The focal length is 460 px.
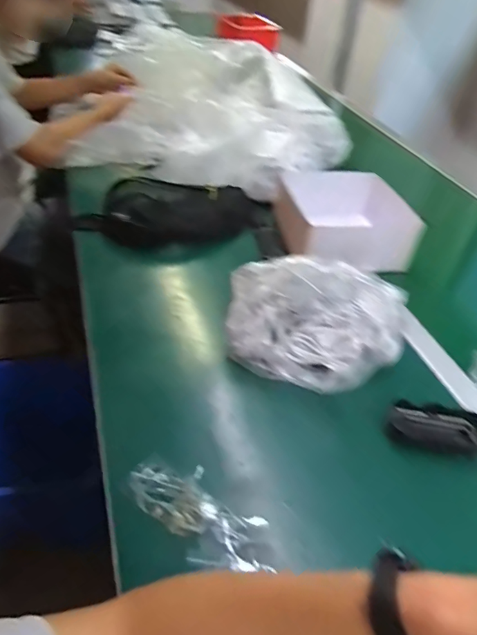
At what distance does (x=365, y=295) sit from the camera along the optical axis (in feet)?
1.991

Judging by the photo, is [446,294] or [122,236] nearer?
[122,236]

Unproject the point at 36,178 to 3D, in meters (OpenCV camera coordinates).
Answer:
(-0.523, -0.361, 1.193)

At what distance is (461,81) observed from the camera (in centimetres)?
211.6

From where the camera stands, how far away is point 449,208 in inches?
84.95

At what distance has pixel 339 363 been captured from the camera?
2.012ft

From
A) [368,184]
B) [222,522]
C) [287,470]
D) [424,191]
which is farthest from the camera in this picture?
[424,191]

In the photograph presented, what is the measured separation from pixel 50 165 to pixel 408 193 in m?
1.569

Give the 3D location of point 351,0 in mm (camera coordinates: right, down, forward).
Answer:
(360, -1012, 1468)

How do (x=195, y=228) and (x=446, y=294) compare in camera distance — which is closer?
(x=195, y=228)

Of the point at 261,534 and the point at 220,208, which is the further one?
the point at 220,208

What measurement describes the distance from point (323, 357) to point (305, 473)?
151 mm

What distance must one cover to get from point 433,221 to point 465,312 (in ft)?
1.494

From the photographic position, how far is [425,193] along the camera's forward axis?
2106 mm

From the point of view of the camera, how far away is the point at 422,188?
208.7cm

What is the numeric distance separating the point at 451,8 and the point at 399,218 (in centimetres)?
126.7

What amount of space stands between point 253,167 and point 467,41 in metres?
1.559

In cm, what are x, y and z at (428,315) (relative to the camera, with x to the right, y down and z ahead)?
(94.9, -1.2, 229.7)

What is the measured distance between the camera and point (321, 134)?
1.106 m

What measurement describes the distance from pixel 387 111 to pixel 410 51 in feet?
0.745

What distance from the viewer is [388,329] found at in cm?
61.1

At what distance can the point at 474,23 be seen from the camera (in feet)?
6.032

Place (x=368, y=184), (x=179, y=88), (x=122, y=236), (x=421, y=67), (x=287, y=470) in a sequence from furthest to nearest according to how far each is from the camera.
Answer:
(x=421, y=67)
(x=179, y=88)
(x=368, y=184)
(x=122, y=236)
(x=287, y=470)
